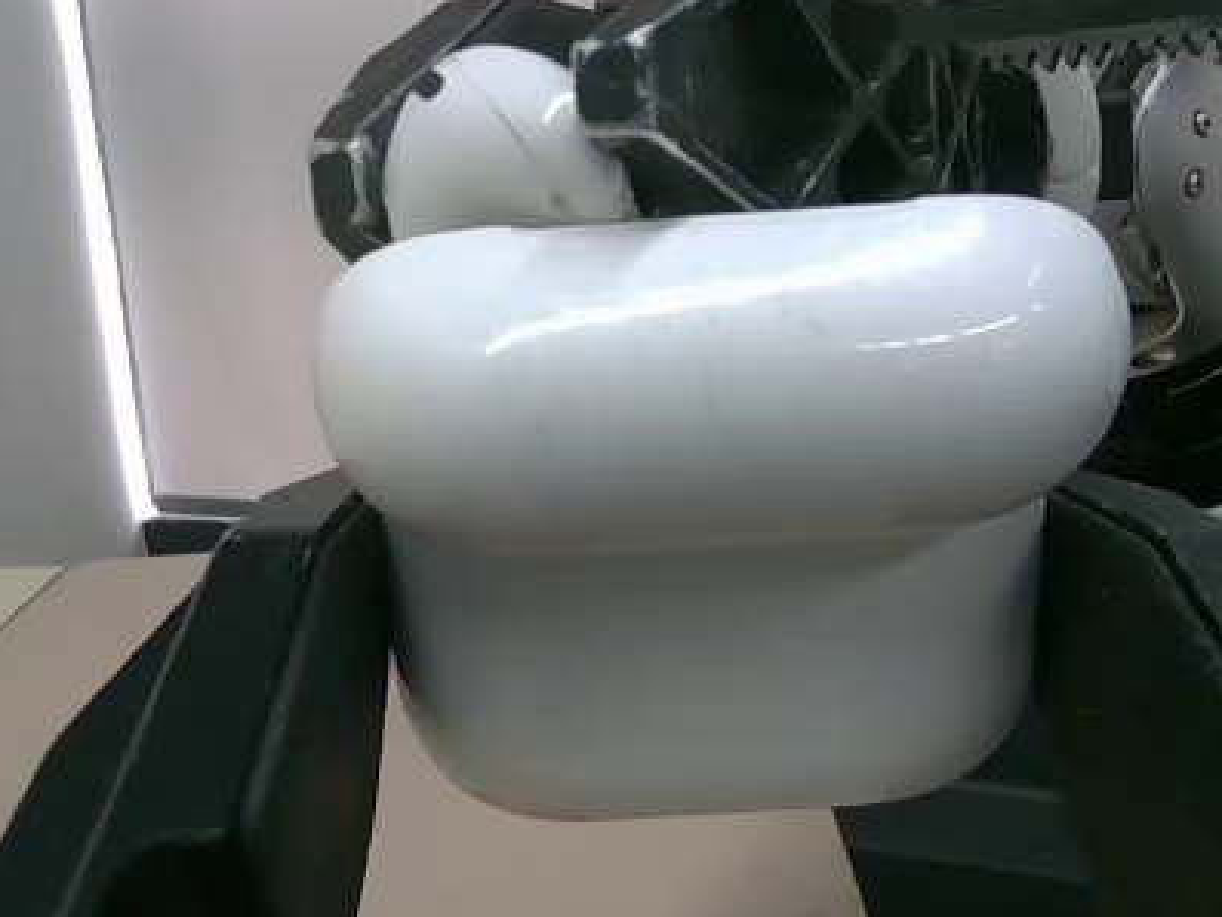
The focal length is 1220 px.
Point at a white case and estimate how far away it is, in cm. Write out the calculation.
Pixel: (727, 527)
Endpoints: (386, 534), (1047, 492)
Apparent size = sqrt((1047 - 386)**2 + (534 - 492)**2) = 662 px
True size ~ 4.4 cm
Distance from the camera = focal length * true size / apparent size = 1220 * 4.4 / 662 = 8.1 cm
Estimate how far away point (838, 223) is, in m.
0.075
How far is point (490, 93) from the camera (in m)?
0.080
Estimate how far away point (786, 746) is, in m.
0.090
